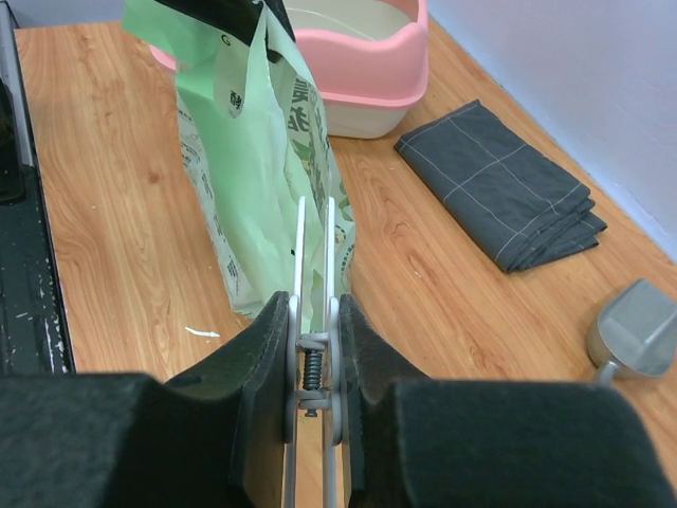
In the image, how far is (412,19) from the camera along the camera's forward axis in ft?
1.98

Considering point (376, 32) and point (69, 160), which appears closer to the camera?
point (69, 160)

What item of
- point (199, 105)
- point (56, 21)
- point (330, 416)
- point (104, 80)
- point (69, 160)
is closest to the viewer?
point (330, 416)

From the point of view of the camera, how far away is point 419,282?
18.44 inches

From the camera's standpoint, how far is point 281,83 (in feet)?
0.65

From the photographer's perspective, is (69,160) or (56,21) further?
(56,21)

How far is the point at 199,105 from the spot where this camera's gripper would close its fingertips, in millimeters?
130

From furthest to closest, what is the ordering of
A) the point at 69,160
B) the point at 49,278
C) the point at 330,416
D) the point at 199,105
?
1. the point at 69,160
2. the point at 49,278
3. the point at 199,105
4. the point at 330,416

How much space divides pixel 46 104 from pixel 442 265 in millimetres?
544

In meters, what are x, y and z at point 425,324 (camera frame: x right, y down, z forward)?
(0.097, 0.078, 0.440)

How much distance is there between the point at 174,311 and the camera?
40.3 centimetres

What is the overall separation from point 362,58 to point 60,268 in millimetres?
392

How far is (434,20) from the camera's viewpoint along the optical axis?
0.82m

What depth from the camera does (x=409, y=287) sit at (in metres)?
0.46

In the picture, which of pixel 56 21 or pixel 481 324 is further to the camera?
pixel 56 21

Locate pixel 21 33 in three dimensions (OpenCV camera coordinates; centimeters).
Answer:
(-45.8, -31.8, 59.6)

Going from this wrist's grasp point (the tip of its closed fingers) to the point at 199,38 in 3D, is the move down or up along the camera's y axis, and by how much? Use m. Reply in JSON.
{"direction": "up", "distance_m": 0.143}

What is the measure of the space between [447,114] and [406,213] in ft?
0.65

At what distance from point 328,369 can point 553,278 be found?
0.46m

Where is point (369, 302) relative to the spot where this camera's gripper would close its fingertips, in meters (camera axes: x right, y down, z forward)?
(0.043, 0.035, 0.294)

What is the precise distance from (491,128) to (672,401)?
1.317 feet

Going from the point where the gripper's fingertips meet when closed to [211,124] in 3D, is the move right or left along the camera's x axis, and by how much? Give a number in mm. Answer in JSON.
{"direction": "left", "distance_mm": 59}

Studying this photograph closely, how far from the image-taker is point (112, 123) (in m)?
0.53

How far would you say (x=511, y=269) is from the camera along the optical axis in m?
0.48

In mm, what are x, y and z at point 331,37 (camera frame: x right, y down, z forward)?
(-4, -237, 453)

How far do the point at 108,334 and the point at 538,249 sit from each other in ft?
1.57

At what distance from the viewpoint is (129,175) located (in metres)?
0.48
